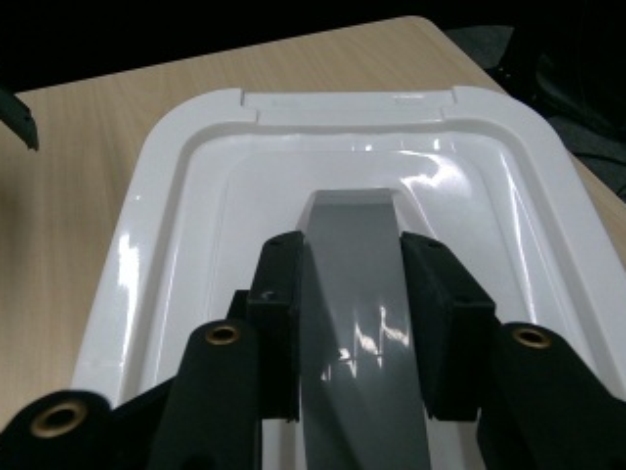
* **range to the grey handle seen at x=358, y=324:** 9 centimetres
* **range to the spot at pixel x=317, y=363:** 8 centimetres
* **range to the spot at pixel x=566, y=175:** 16 centimetres
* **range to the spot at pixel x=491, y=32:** 173 centimetres
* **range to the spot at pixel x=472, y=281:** 8 centimetres
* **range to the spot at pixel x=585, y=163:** 139 centimetres
